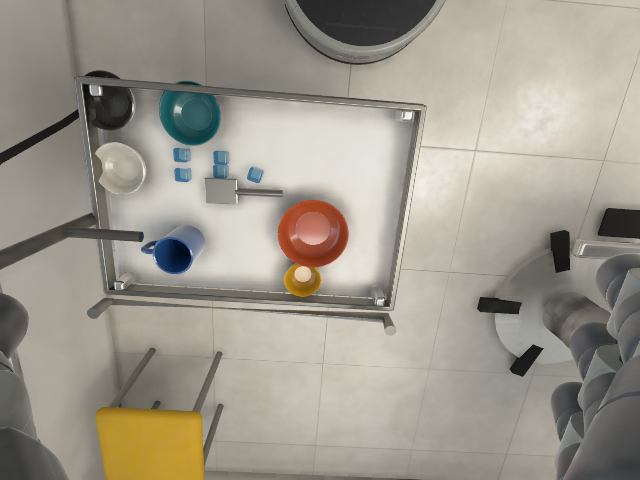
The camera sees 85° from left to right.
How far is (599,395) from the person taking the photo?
0.11m

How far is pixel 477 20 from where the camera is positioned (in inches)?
55.78

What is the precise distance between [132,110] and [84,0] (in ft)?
3.76

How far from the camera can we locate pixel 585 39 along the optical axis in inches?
56.87

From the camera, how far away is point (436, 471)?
87.70 inches

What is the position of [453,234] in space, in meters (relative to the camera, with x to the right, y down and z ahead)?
(0.653, -0.027, 1.712)

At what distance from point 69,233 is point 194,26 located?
1.15 m

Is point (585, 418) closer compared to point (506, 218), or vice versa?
point (585, 418)

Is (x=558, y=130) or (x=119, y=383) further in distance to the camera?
(x=119, y=383)

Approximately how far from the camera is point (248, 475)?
7.180 feet

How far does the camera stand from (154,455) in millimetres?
1514

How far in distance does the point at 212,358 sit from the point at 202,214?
1396mm

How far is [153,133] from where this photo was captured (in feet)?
2.35

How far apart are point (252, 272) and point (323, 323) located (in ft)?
3.69

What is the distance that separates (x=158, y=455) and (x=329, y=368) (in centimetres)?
89.9

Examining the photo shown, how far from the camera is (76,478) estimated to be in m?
1.65

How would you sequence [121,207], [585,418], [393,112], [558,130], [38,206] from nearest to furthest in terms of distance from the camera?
1. [585,418]
2. [393,112]
3. [121,207]
4. [38,206]
5. [558,130]

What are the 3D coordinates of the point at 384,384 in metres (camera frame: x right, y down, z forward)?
(0.368, 0.826, 2.000)

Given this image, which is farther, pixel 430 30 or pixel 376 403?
pixel 376 403

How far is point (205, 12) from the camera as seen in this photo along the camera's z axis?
1.40 m

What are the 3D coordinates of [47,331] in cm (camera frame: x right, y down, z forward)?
(-108.5, 36.4, 139.4)

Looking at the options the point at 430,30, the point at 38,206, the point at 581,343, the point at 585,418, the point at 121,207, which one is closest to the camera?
the point at 585,418

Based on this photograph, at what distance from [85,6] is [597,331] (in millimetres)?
1881
